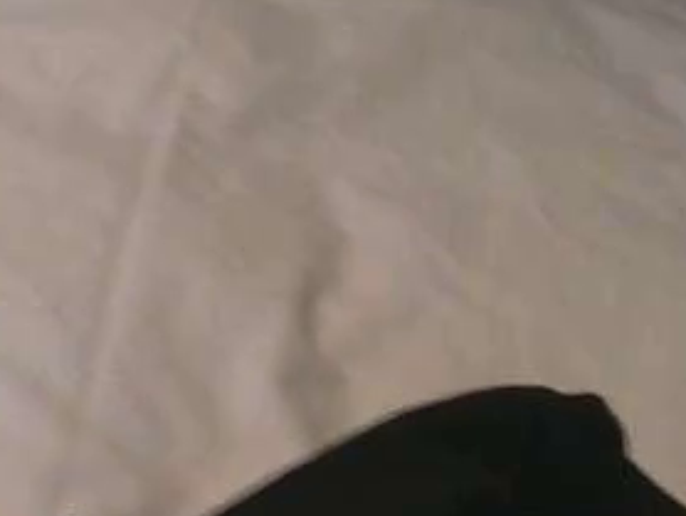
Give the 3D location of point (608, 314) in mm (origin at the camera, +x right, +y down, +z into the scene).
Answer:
(127, 28, 482)

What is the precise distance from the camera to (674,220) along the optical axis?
1.965ft

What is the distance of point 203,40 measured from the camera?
2.242 ft

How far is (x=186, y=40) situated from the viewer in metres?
0.68

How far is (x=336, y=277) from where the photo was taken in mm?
446

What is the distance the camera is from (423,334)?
0.43 metres

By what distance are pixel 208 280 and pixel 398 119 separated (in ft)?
0.88

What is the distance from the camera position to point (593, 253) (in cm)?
53.5

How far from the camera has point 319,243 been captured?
0.47 meters

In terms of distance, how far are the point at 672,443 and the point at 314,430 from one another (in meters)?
0.16

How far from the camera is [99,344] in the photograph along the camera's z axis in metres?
0.35

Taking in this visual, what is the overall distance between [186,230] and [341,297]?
0.08 m

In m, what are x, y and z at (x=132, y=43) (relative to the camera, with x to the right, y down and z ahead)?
(-0.143, -0.145, 0.656)

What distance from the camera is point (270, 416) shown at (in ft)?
1.13

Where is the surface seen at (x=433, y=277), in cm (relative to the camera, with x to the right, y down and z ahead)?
(4.2, 1.0, 47.1)

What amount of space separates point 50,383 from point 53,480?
47 millimetres
